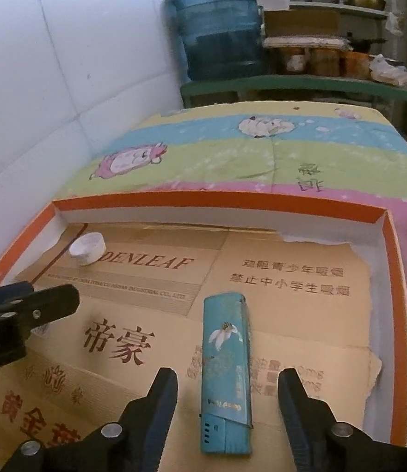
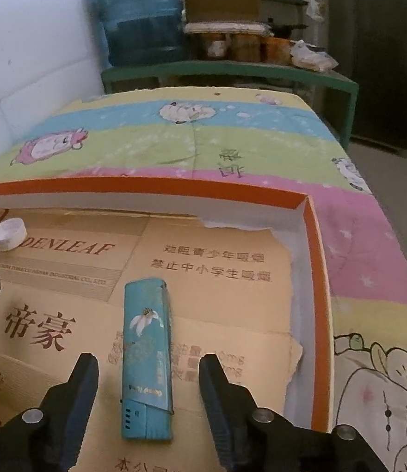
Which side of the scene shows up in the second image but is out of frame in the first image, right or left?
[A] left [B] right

B

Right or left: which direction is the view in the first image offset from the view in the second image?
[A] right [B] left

B

